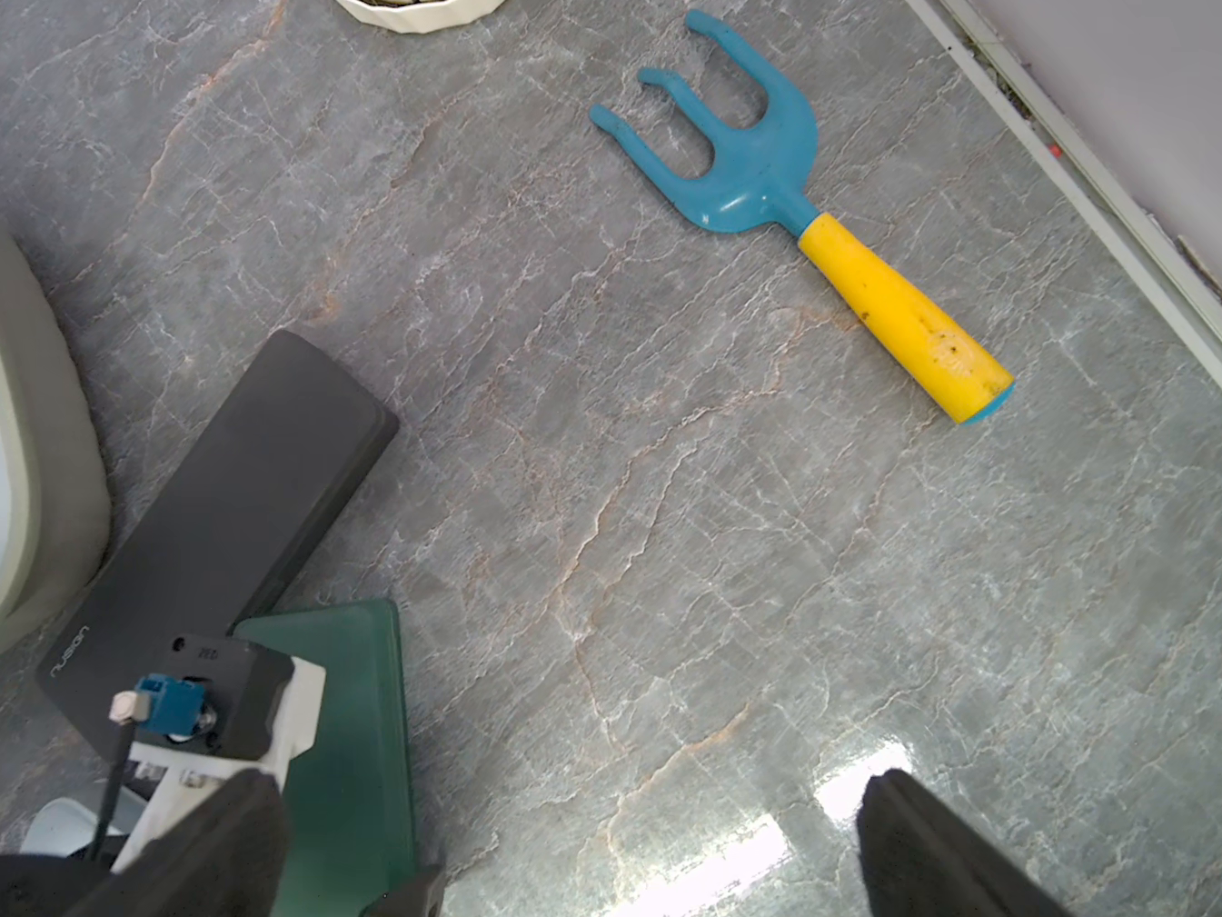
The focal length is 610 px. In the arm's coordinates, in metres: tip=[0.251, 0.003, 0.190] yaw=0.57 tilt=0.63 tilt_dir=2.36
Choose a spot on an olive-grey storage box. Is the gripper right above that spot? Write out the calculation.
Olive-grey storage box: pixel (47, 329)
Spot straight below the gripper: (628, 649)
Offset right in the picture ≈ -0.293 m
Offset up in the picture ≈ 0.144 m
Picture right, in the arm's axes = (cos(yaw), sin(yaw)) = (cos(0.57), sin(0.57)) = (0.842, 0.540)
Picture up, in the arm's axes = (-sin(yaw), cos(yaw)) = (-0.540, 0.842)
Move = offset right × picture right + offset up × picture up = -0.293 × (0.842, 0.540) + 0.144 × (-0.540, 0.842) = (-0.324, -0.037) m
Goal = tip + move = (0.251, 0.003) + (-0.324, -0.037) = (-0.073, -0.034) m
Distance to move = √((-0.324)² + (-0.037)²) = 0.326 m
Lined up (within 0.02 m)? 0.326 ≥ 0.02, so no
